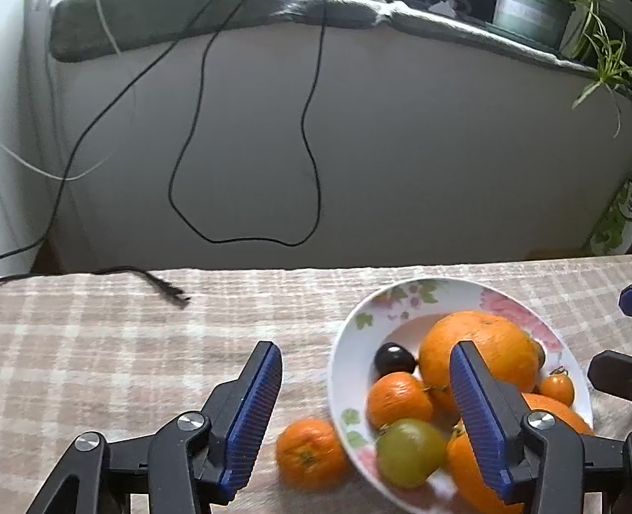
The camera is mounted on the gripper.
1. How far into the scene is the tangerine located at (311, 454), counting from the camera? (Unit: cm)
About 16.2 cm.
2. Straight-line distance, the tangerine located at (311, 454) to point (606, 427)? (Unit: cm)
About 23.4 cm, straight-line.
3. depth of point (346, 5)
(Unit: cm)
Roughly 38.0 cm.
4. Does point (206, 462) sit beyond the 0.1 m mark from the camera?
No
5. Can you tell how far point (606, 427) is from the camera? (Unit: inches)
Maybe 7.9 in.
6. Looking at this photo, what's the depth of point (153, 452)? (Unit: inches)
The depth is 2.6 in.
